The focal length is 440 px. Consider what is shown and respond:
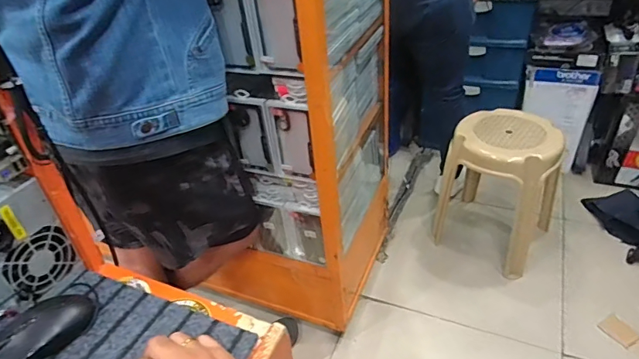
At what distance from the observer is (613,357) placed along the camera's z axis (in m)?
1.223

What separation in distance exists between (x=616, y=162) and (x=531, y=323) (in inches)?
34.58

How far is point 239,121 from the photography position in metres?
0.953

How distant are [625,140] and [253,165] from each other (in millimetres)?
1535

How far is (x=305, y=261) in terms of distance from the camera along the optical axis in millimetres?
1162

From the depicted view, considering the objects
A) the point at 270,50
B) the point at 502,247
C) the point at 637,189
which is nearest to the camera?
the point at 270,50

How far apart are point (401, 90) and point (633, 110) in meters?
0.900

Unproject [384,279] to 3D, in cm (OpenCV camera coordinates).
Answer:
(23.2, 35.5, 154.5)

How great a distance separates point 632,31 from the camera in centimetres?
153.2

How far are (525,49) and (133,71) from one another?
1.549 m

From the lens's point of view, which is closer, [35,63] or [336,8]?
[35,63]

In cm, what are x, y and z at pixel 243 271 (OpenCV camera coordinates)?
(-23.5, 28.2, 134.3)

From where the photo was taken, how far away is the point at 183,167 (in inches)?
32.06

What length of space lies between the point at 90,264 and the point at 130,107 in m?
0.266

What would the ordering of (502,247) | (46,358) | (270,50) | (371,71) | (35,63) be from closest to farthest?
(46,358), (35,63), (270,50), (371,71), (502,247)

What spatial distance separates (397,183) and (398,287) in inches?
21.44

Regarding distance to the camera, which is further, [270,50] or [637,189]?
[637,189]

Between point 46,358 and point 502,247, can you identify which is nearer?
point 46,358

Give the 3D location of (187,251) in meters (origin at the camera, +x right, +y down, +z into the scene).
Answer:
(-0.287, 0.158, 0.950)

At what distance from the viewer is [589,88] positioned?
1.663m

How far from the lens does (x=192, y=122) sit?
76.3 centimetres

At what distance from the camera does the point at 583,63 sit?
165.3 centimetres

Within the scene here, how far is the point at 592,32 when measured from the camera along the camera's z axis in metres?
1.665
